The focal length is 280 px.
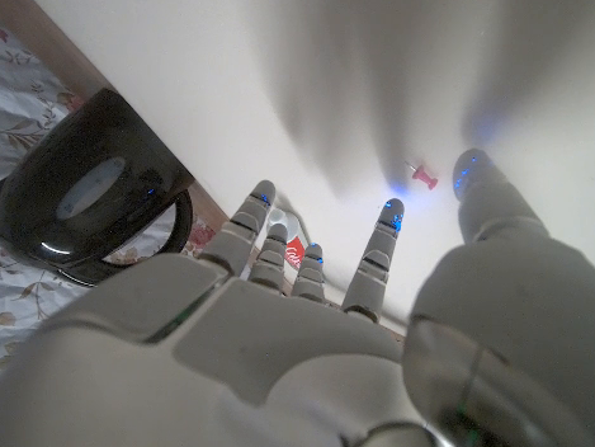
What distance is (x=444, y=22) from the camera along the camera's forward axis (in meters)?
0.108

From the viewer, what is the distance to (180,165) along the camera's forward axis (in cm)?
45.2

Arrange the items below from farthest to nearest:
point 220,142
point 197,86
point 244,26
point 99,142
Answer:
point 99,142 > point 220,142 > point 197,86 > point 244,26

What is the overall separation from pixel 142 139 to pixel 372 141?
0.344 m

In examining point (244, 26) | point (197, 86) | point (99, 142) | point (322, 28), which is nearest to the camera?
point (322, 28)

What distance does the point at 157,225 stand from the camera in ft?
2.132

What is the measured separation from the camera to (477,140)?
133mm

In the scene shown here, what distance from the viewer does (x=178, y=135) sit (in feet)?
1.151

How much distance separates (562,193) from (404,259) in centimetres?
14.6

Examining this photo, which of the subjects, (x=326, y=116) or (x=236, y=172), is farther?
(x=236, y=172)

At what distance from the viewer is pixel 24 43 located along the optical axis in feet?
1.590

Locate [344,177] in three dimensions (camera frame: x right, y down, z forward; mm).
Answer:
(38, -33, 221)

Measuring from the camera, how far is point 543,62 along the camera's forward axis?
0.096 meters

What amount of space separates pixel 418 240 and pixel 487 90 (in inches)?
5.13

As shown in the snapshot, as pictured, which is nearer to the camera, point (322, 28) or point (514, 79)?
point (514, 79)

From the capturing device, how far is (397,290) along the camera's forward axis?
0.322 metres

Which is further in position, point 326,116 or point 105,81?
point 105,81

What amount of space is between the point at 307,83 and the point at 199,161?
239mm

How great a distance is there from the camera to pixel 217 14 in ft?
0.585

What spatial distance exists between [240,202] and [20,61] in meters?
0.403

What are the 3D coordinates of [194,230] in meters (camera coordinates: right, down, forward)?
(-0.234, 0.016, 0.701)

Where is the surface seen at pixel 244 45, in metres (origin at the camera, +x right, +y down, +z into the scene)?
(-0.031, -0.101, 0.183)

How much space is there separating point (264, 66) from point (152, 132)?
28.3cm
